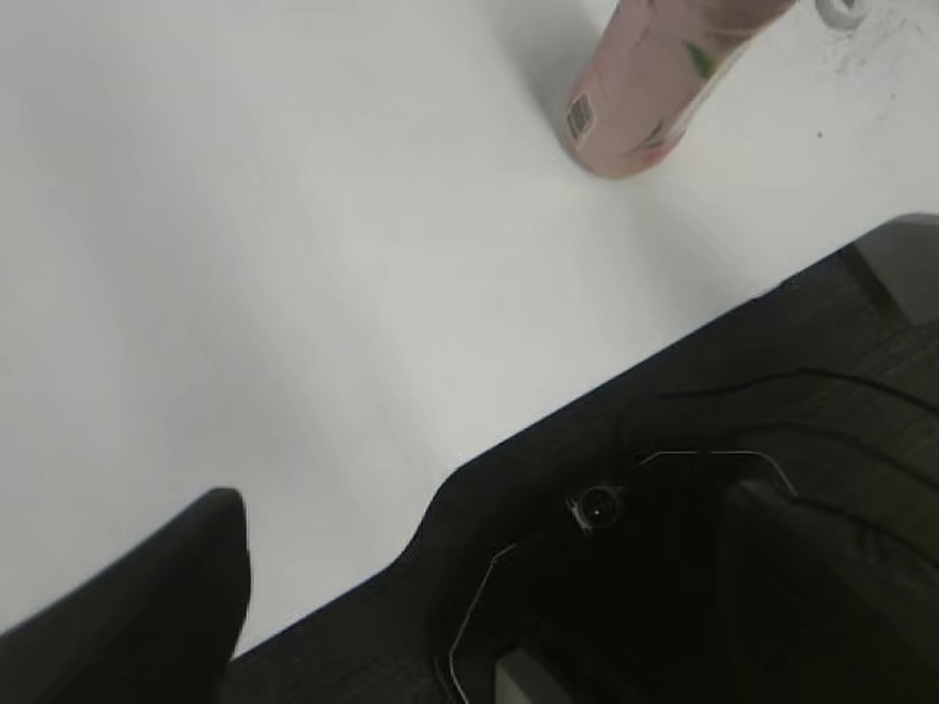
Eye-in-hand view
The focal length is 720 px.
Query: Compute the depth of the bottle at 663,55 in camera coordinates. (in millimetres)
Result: Approx. 318 mm.
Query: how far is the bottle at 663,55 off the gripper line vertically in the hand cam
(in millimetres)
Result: Up 73 mm.
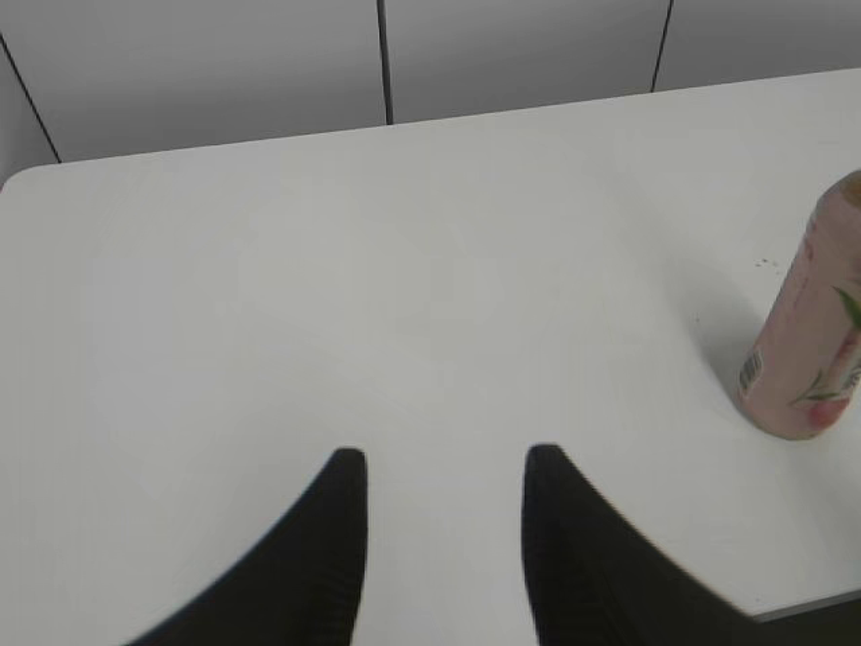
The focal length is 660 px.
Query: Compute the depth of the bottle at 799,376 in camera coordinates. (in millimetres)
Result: Approx. 409 mm.
